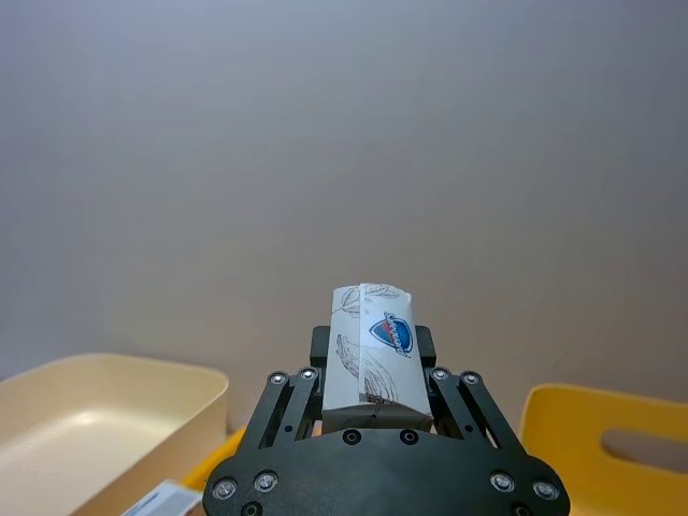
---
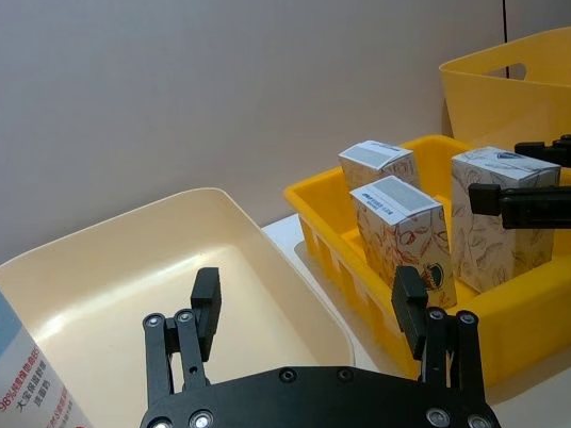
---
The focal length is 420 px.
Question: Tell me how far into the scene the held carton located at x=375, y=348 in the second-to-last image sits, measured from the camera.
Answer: 14.8 centimeters.

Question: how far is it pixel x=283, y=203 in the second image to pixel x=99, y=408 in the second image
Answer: 29.3 centimeters.

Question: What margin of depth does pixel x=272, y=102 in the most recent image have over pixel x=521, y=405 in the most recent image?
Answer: 23.6 centimeters.

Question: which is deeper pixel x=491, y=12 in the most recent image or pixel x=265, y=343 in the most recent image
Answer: Pixel x=491, y=12 in the most recent image.

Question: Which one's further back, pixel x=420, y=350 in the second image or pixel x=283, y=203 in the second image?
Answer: Pixel x=283, y=203 in the second image.

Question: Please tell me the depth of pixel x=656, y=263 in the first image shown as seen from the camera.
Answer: 34.6 centimeters.

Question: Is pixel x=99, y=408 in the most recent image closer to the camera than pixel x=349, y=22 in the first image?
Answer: Yep.

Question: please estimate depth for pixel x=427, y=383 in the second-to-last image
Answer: 15.1 centimeters.

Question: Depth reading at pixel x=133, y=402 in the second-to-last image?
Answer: 52.6 centimeters.

